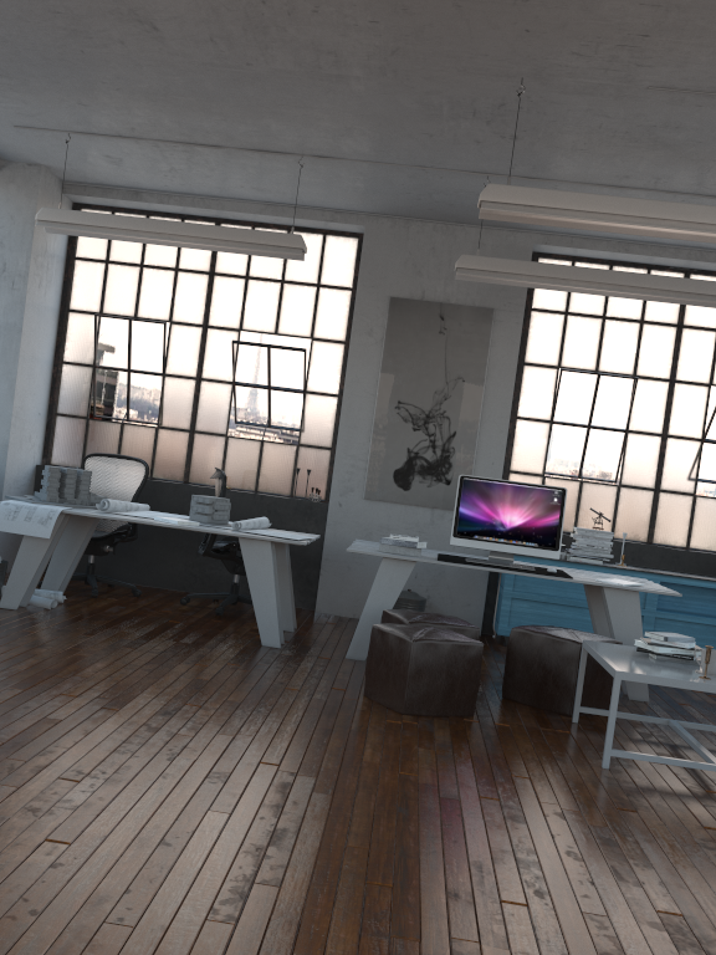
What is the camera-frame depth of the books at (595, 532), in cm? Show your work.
Opposite edges: (572, 532), (613, 533)
Physical size parallel to the image plane ≈ 32.1 cm
Apparent size = √((613 - 572)² + (533 - 532)²) = 41 px
Focal length ≈ 1100 px
Depth = focal length · physical size / apparent size = 1100 · 32.1 / 41 = 861.2 cm
